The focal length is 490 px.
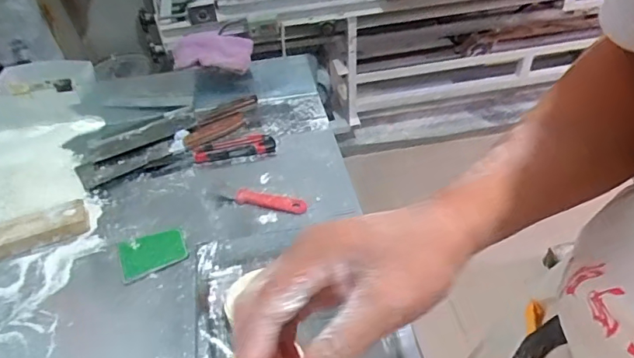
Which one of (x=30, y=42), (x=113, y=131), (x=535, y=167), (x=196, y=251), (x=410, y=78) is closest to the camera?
(x=535, y=167)

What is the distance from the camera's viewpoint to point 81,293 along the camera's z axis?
0.691m

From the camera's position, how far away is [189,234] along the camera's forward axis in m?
0.766

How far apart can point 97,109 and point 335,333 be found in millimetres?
876

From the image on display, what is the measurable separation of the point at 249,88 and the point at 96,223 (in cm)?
40.8

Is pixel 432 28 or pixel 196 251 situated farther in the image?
pixel 432 28

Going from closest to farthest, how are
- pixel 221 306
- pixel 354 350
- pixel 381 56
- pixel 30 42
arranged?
1. pixel 354 350
2. pixel 221 306
3. pixel 30 42
4. pixel 381 56

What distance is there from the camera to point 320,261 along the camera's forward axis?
0.267 m

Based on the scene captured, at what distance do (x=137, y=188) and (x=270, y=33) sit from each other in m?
1.092

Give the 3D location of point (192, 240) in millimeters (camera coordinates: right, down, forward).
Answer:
(-192, 94, 758)

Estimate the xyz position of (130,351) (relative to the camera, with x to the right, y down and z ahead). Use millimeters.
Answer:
(-240, 222, 634)

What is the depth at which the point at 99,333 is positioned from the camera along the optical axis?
0.649 m

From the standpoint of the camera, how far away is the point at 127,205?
0.813m

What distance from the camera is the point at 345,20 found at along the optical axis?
6.094ft

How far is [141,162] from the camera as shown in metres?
0.883

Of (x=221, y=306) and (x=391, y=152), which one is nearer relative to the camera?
(x=221, y=306)

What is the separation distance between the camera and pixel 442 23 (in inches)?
97.77

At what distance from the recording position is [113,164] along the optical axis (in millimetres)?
885

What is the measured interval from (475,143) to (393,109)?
0.472 meters

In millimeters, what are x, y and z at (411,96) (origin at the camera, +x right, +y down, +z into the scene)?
(455, -398, 2365)

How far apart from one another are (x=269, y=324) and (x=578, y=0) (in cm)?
236.9

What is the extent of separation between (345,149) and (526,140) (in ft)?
6.428
